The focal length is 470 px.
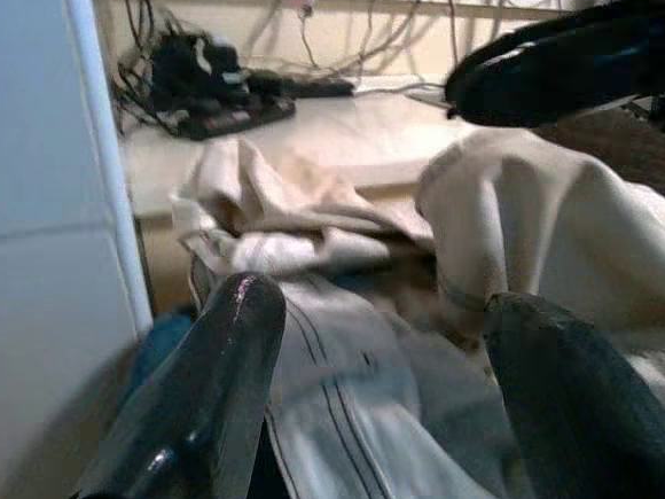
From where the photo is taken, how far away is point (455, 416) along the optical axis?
0.222m

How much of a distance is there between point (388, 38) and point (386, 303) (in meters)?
1.085

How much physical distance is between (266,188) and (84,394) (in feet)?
0.633

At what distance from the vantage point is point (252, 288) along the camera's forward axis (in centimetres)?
9.5

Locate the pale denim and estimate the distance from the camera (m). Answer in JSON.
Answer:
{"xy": [349, 405], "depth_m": 0.209}

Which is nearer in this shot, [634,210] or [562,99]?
[562,99]

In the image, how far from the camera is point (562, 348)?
0.074 m

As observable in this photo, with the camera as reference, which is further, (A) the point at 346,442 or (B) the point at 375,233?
(B) the point at 375,233

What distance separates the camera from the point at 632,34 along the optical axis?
0.449 ft

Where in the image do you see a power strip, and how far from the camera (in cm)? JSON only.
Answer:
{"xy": [224, 95], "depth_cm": 89.2}

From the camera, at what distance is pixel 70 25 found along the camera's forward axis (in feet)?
0.732

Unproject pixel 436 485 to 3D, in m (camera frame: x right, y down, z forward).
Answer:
(0.043, 0.099, 0.192)

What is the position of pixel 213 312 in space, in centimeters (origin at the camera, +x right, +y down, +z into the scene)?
(-2.1, 1.1, 8.3)

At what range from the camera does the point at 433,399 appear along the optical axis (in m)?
0.224

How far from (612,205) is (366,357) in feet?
0.515

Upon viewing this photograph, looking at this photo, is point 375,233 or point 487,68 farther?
point 375,233

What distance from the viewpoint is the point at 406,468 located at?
19.2 cm

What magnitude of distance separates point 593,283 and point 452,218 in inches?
3.54

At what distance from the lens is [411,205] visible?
38.3cm
